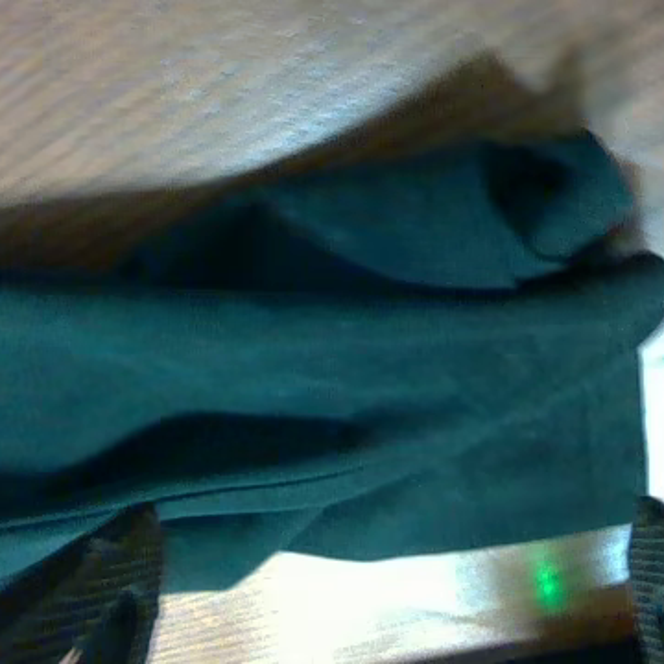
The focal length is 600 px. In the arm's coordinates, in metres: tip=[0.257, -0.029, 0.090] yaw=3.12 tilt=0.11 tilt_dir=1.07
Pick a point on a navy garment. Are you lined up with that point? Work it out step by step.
Navy garment: at (336, 377)
Going straight down, the gripper lands at: (408, 307)
Error right in the image: about -0.021 m
Error up in the image: about -0.027 m
Image right, in the arm's axes = (cos(yaw), sin(yaw)) = (cos(3.12), sin(3.12)) = (-1.000, 0.022)
Image up, in the arm's axes = (-sin(yaw), cos(yaw)) = (-0.022, -1.000)
Move = error right * image right + error up * image up = -0.021 * (-1.000, 0.022) + (-0.027) * (-0.022, -1.000) = (0.022, 0.027) m
Goal = tip + move = (0.257, -0.029) + (0.022, 0.027) = (0.279, -0.002) m
Length of the move = sqrt(0.022^2 + 0.027^2) = 0.035 m
Lined up (within 0.02 m)? 0.035 >= 0.02, so no
